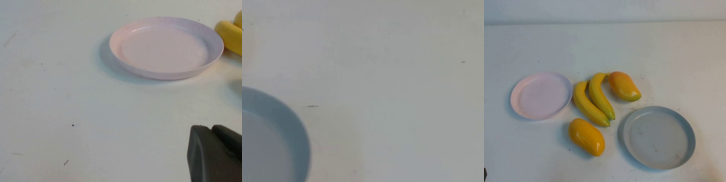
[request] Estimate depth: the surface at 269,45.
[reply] 40.8 cm
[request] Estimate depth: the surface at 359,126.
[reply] 32.7 cm
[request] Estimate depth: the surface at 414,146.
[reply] 31.2 cm
